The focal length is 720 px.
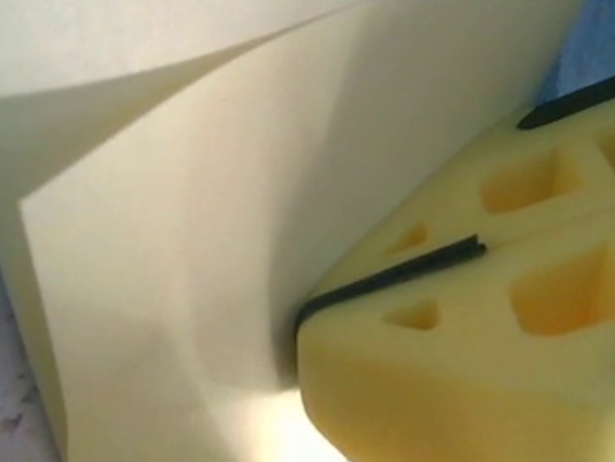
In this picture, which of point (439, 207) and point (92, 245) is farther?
point (439, 207)

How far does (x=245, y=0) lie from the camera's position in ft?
0.21

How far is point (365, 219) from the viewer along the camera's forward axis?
85mm

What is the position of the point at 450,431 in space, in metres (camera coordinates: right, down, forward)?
(0.013, 0.019, 0.067)

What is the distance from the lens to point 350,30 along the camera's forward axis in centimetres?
7.3

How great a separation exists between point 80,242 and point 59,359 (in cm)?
1.1

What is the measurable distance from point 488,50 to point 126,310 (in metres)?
0.05

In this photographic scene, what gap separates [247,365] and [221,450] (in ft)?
0.04

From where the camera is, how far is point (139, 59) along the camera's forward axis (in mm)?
58

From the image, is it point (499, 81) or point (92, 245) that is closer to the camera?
point (92, 245)

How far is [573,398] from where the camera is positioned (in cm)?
5.7

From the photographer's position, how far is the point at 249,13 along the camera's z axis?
0.211ft

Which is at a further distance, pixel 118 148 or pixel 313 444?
pixel 313 444

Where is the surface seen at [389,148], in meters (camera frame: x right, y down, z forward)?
(0.009, -0.009, 0.084)

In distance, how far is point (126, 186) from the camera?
0.201 ft

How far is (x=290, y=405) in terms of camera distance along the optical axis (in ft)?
0.29

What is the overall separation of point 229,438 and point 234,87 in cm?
4.0

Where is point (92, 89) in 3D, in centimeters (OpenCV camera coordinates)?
(-1.7, -1.1, 5.7)

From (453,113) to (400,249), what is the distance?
19mm

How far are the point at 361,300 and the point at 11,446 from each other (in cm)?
3.8

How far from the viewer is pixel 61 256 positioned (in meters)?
0.06
